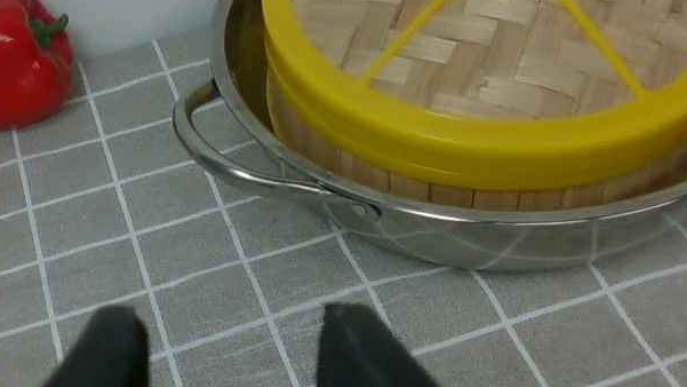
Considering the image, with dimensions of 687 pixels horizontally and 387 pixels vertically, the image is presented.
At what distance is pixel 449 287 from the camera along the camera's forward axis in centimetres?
47.0

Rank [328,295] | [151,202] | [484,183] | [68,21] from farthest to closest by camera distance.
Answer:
[68,21], [151,202], [328,295], [484,183]

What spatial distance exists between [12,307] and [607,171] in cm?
27.0

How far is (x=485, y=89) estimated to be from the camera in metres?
0.430

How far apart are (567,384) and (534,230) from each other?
2.49 inches

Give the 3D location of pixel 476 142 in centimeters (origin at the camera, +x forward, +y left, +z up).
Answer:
(41.6, -5.2, 2.0)

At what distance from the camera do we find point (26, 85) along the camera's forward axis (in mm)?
534

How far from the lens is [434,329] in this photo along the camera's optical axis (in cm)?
45.5

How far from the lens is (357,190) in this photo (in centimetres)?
41.7

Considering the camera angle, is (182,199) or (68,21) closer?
(182,199)

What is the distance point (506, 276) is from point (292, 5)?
155mm

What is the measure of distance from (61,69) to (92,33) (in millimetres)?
63

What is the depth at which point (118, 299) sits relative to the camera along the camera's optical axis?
18.68 inches

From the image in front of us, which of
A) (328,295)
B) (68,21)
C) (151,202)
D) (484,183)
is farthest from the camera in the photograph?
(68,21)

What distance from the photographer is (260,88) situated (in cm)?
49.8

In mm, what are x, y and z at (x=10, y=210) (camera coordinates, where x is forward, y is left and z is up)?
(518, 171, -9)

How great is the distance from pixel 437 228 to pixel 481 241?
19 mm

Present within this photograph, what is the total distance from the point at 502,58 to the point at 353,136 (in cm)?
6.9

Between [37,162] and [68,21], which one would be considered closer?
[37,162]

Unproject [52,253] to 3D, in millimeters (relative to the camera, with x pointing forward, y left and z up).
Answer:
(495, 142, -30)

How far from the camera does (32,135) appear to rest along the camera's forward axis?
55.7cm

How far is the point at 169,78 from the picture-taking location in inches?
23.04

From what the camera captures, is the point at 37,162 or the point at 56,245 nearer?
the point at 56,245
